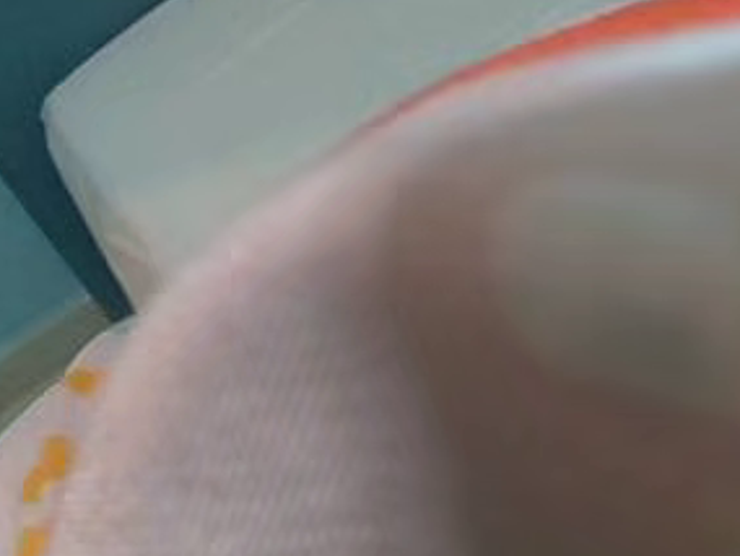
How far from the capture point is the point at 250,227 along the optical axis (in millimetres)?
82

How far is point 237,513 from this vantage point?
8.2 cm

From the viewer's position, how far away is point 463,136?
76 millimetres

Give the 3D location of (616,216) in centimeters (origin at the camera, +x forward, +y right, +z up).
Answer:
(7.6, 1.7, 0.4)

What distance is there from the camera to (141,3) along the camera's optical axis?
100.6 cm

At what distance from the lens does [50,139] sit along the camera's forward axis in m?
0.97

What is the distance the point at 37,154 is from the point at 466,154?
3.321 ft

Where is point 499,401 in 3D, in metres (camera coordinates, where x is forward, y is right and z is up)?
(0.083, 0.010, -0.009)

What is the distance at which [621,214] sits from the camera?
76mm

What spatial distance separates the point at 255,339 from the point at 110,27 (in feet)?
3.24

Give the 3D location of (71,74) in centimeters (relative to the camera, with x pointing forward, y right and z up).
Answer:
(99.1, -29.1, 19.9)

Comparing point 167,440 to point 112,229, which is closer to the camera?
point 167,440

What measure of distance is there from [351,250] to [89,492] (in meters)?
0.03

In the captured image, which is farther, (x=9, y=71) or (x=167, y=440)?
(x=9, y=71)

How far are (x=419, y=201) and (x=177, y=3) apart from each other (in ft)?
3.03

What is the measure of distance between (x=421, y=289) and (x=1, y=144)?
1.00 meters

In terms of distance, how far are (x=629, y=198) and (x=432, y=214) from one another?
0.01 meters

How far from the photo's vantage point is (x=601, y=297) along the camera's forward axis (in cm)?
7.8

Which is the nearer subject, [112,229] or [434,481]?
[434,481]

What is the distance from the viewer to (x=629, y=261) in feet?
0.25

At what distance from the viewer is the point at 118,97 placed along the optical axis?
35.45 inches
